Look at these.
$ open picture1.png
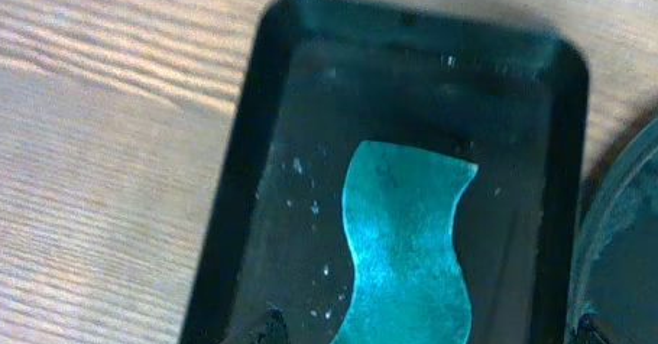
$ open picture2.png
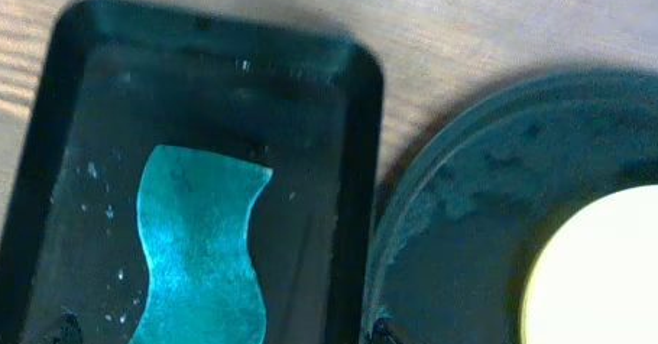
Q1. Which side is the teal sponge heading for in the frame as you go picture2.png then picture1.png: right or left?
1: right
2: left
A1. 1: right

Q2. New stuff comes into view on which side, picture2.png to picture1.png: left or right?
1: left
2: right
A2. 1: left

